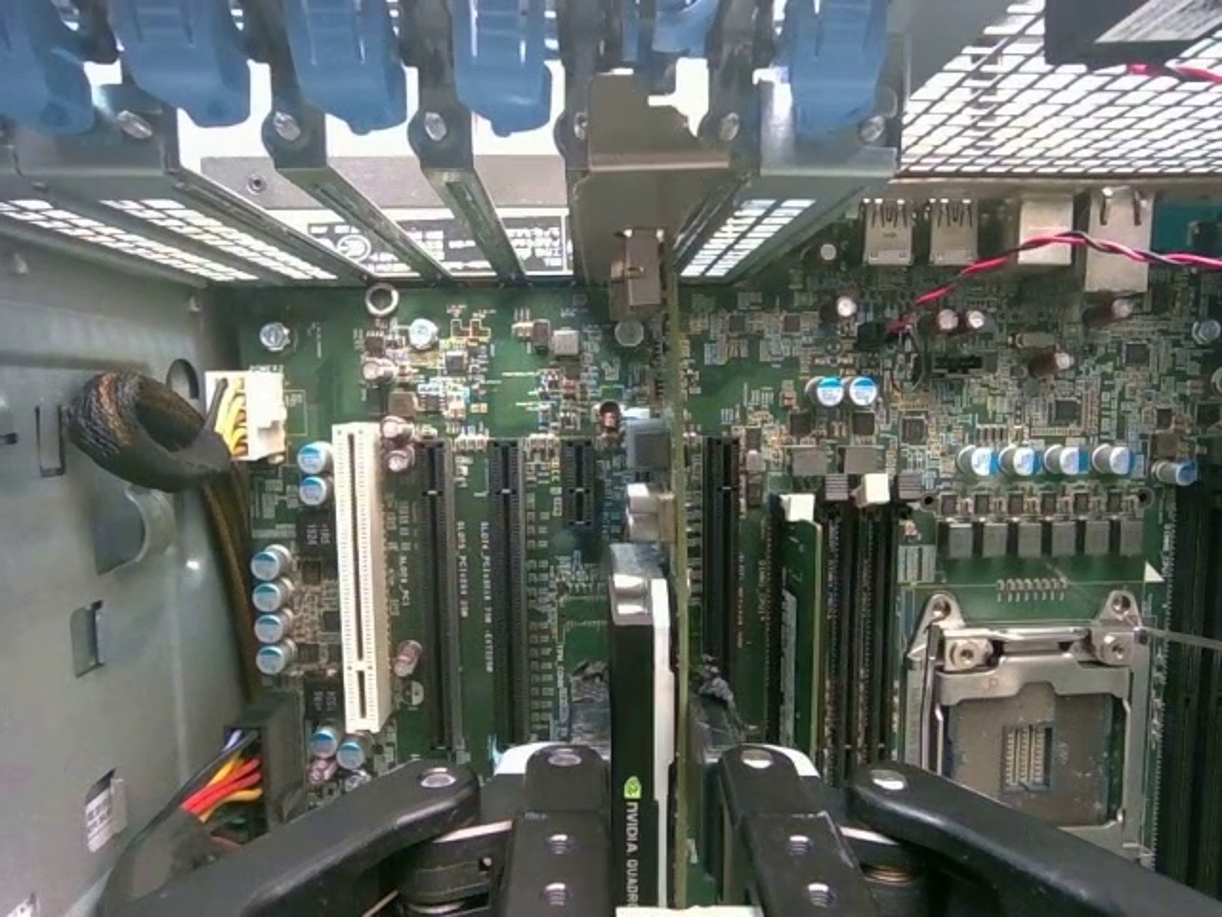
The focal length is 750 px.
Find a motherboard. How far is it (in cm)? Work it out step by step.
Pixel: (923, 514)
Endpoints: (252, 504), (1171, 566)
Apparent size = sqrt((1171 - 252)^2 + (566 - 504)^2) = 921 px
True size: about 27.4 cm
Depth = focal length * true size / apparent size = 750 * 27.4 / 921 = 22.3 cm
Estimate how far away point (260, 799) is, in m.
0.199
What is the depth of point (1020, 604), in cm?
22.5
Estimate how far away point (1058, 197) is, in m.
0.187
